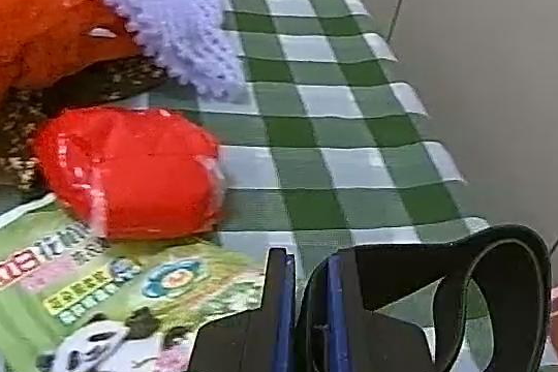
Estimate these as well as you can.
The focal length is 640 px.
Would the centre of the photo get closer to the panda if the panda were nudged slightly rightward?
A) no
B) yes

B

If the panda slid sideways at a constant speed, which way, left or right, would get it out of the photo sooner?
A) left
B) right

A

